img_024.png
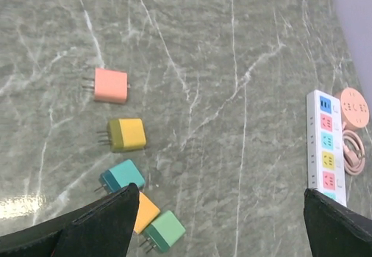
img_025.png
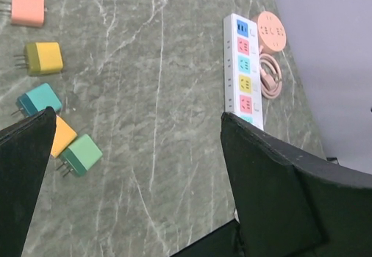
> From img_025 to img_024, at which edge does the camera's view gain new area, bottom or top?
top
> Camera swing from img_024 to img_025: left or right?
right
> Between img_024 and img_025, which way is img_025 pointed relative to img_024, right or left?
right
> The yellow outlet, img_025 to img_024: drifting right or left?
right
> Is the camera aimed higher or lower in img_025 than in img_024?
lower
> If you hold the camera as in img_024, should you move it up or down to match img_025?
down
